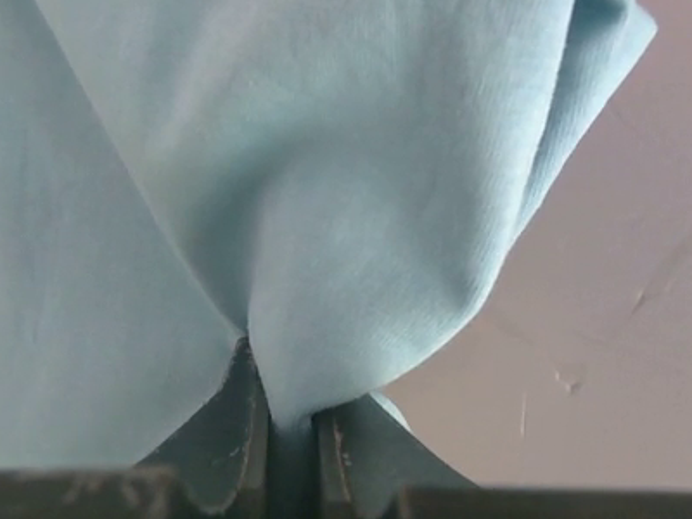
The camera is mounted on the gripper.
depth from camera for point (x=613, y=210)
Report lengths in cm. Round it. 37 cm.
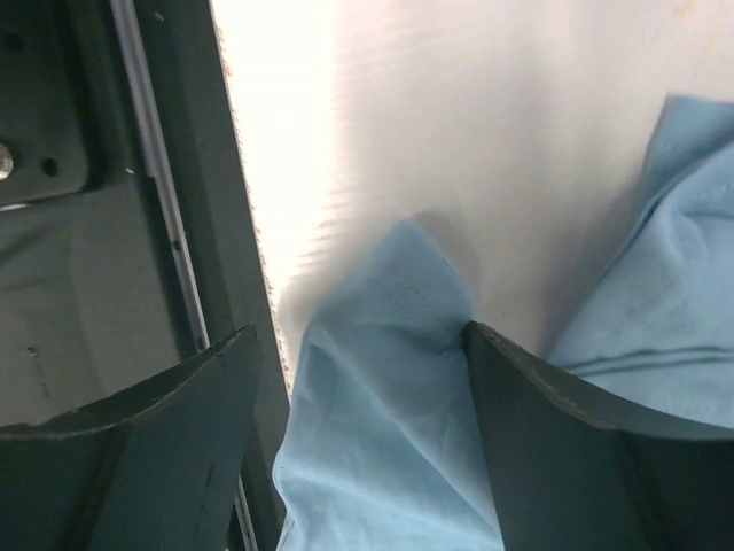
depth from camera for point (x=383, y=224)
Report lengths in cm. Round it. 15 cm.
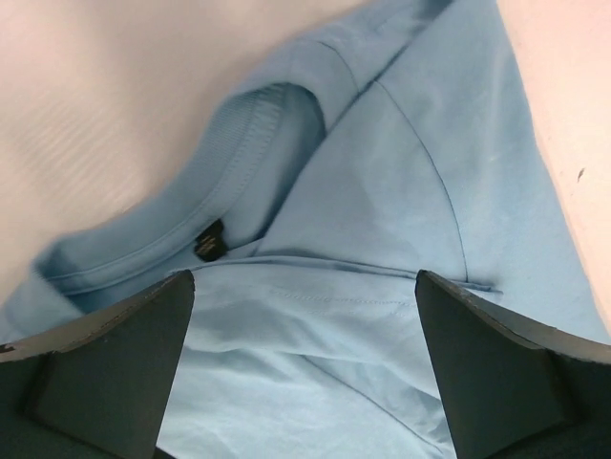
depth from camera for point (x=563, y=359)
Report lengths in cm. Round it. 6 cm.
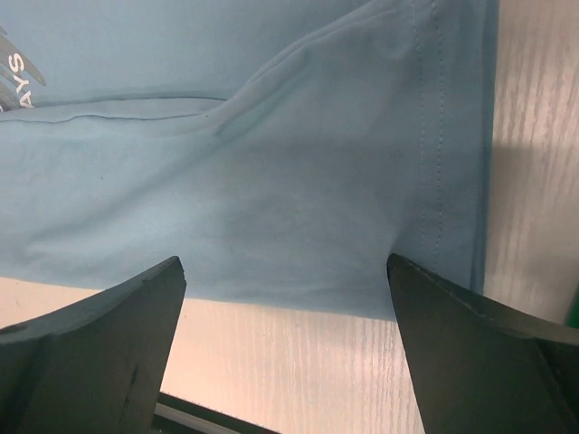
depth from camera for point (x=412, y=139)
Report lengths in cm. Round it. 13 cm.
